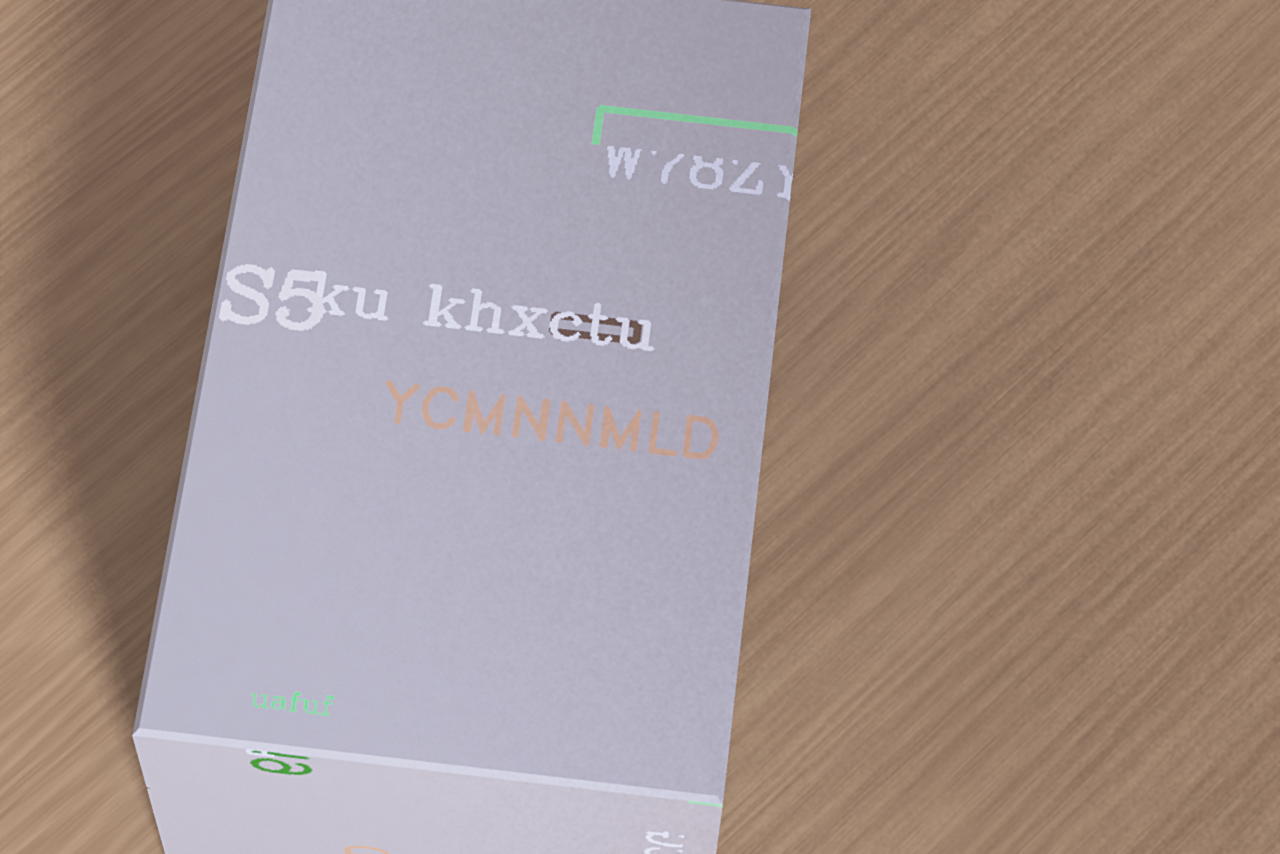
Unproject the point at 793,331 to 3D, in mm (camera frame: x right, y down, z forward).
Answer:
(23, -14, 562)

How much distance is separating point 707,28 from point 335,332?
68 mm

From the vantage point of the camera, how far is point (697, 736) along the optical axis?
1.525ft

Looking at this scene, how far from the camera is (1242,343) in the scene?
0.563 metres

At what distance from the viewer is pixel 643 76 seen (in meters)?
0.506

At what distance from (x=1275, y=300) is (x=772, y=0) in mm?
92

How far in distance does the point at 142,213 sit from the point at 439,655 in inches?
5.01

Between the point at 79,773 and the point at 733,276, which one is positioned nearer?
the point at 733,276

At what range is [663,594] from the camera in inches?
18.62

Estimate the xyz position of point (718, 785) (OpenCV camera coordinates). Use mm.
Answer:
(10, 45, 462)

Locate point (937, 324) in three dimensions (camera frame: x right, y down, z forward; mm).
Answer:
(45, -16, 563)

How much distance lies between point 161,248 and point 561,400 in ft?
0.345

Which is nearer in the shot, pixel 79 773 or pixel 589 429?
pixel 589 429

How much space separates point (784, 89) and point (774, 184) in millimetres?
15

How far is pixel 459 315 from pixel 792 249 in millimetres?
93

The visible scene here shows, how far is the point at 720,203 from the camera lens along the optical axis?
1.632 ft

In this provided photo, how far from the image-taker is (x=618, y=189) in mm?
498

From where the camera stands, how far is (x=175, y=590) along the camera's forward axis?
0.472 meters

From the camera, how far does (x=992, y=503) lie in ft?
1.807

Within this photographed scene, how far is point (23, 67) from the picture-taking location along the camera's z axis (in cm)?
57.8
